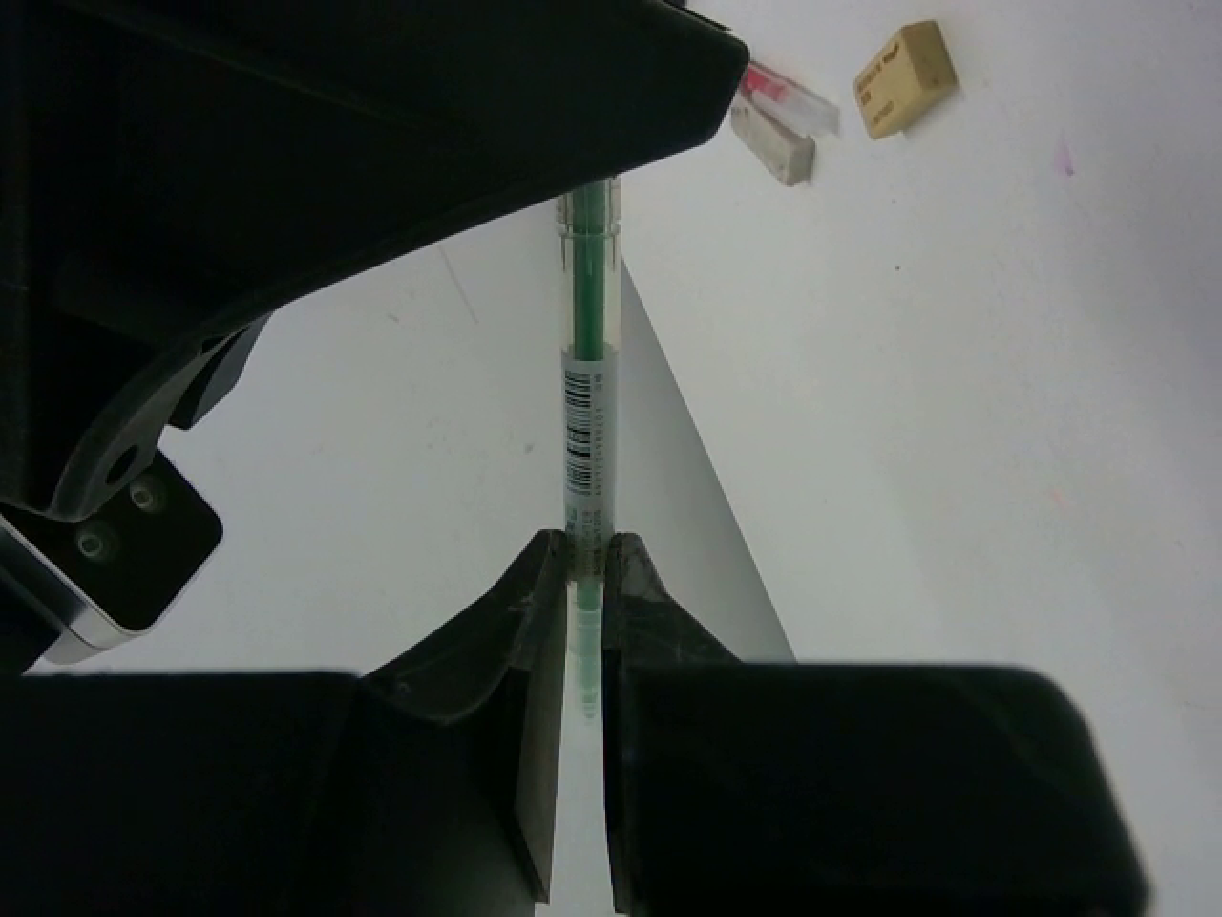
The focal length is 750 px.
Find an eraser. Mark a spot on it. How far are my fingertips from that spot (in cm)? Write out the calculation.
Where the fingertips would meet: pixel (586, 550), depth ≈ 14.9 cm
Eraser: pixel (909, 77), depth ≈ 22.8 cm
Ahead = object depth - fingertip depth = 22.8 - 14.9 = 7.9 cm
Right of the fingertips ≈ 9.6 cm
Down from the fingertips ≈ -13.7 cm
Straight-line distance = √(ahead² + right² + down²) = √(7.9² + 9.6² + (-13.7)²) = 18.5 cm
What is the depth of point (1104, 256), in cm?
19.9
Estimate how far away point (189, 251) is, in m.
0.103
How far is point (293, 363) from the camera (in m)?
0.692
